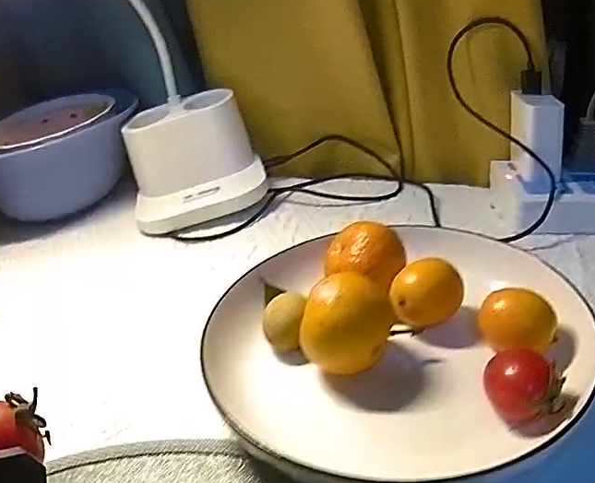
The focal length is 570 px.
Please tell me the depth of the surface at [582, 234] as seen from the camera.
0.347 meters.

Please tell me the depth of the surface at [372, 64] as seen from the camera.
0.403 meters.

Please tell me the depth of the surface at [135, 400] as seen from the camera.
0.259 meters.

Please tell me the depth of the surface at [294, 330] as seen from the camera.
0.259 meters.

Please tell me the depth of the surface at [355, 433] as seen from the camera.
0.218 meters.

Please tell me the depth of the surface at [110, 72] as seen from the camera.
0.492 meters.

